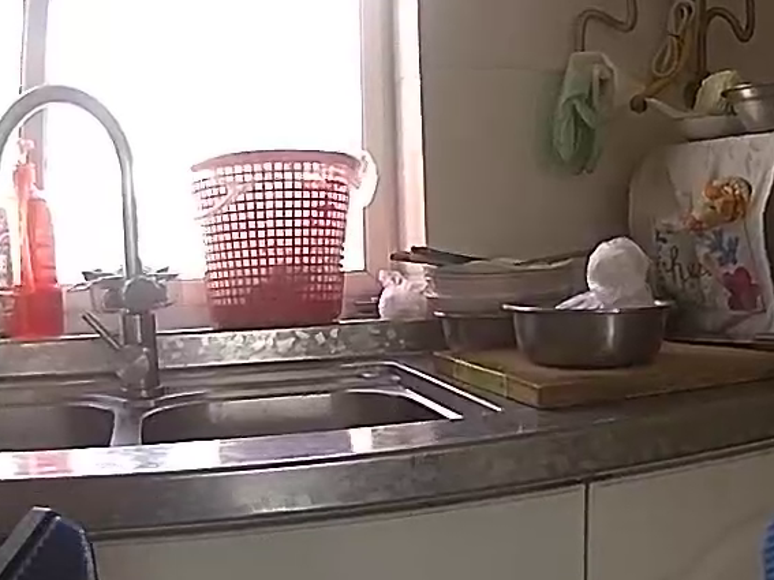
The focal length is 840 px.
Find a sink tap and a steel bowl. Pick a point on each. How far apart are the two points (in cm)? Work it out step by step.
Sink tap: pixel (135, 295), depth ≈ 93.1 cm
Steel bowl: pixel (560, 339), depth ≈ 85.2 cm
Difference in the image plane ≈ 47.5 cm
Depth difference = 93.1 - 85.2 = 7.9 cm
Distance = √(difference in the image plane² + depth difference²) = √(47.5² + 7.9²) = 48.2 cm
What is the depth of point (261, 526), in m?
0.604
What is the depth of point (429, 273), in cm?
106.8
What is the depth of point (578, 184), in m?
1.259
